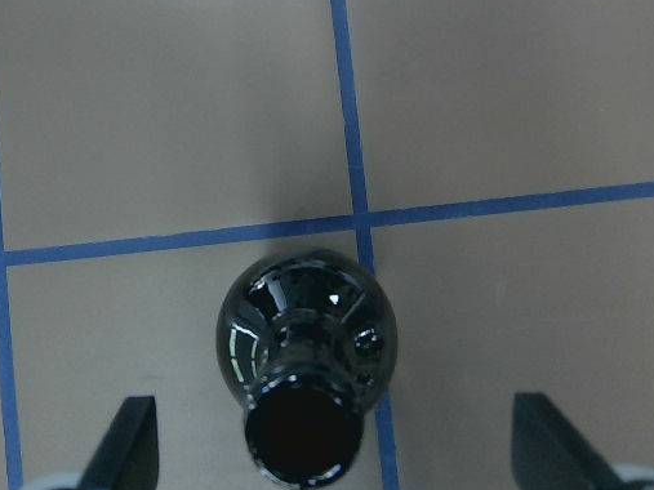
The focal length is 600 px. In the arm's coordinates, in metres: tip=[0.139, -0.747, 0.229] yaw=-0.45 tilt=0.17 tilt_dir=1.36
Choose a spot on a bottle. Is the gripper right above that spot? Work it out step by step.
Bottle: at (305, 334)
Spot straight below the gripper: (330, 409)
Offset right in the image: about -0.007 m
Offset up in the image: about 0.017 m
Image right, in the arm's axes = (cos(yaw), sin(yaw)) = (cos(-0.45), sin(-0.45)) = (0.900, -0.435)
Image up, in the arm's axes = (-sin(yaw), cos(yaw)) = (0.435, 0.900)
Move = offset right * image right + offset up * image up = -0.007 * (0.900, -0.435) + 0.017 * (0.435, 0.900) = (0.001, 0.018) m
Target = tip + move = (0.139, -0.747) + (0.001, 0.018) = (0.140, -0.729) m
Distance to move = sqrt(0.001^2 + 0.018^2) = 0.018 m
Lined up (within 0.02 m)? 0.018 < 0.02, so yes
